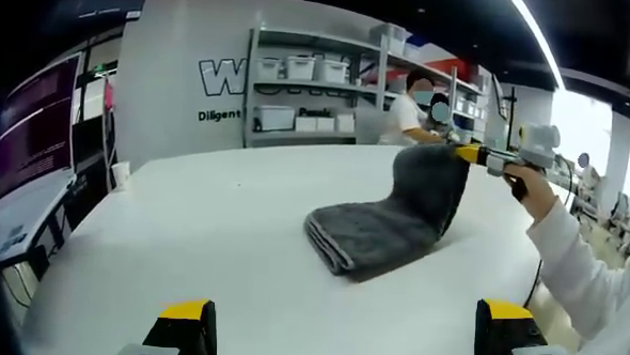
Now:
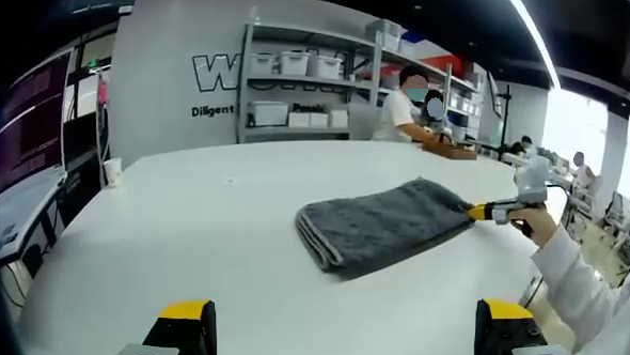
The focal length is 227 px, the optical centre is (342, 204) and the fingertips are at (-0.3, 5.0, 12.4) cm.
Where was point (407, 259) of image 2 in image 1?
[413, 262]
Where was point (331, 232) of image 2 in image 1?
[340, 236]
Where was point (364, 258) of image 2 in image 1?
[373, 261]
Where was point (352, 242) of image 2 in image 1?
[361, 245]
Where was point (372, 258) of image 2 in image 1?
[380, 261]
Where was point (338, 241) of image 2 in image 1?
[348, 245]
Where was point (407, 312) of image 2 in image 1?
[413, 314]
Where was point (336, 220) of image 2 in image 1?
[345, 224]
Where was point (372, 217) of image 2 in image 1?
[380, 221]
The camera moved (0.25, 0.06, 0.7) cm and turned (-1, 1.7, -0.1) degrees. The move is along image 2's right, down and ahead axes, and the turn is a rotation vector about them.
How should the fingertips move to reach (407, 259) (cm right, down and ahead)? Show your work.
Match in image 1: (413, 262)
Lens distortion: small
Without the rotation = (413, 262) rotated by (1, -1.7, 0.1) degrees = (405, 257)
Parallax in x = 405 - 407 = -2 px, too small to triangulate
Estimated depth ~ 31.8 cm
Right of the camera ~ 9.6 cm
Down from the camera ~ 8.1 cm
From the fingertips = (right, down, depth) - fingertips = (9.6, 8.1, 31.8) - (-0.3, 5.0, 12.4) = (9.9, 3.1, 19.4) cm
Is that point where the fingertips would close? no
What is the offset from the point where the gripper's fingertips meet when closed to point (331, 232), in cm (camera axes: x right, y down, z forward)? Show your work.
Match in image 1: (340, 236)
Lens distortion: small
Without the rotation = (340, 236) rotated by (1, -1.7, 0.1) degrees = (333, 232)
Parallax in x = 333 - 331 = 2 px, too small to triangulate
Estimated depth ~ 32.1 cm
Right of the camera = (x - centre x) * depth / focal length = (331 - 342) * 32.1 / 227 = -1.6 cm
Down from the camera = (y - centre y) * depth / focal length = (232 - 204) * 32.1 / 227 = 4.0 cm
From the fingertips = (right, down, depth) - fingertips = (-1.6, 4.0, 32.1) - (-0.3, 5.0, 12.4) = (-1.3, -1.0, 19.7) cm
Is that point where the fingertips would close? no
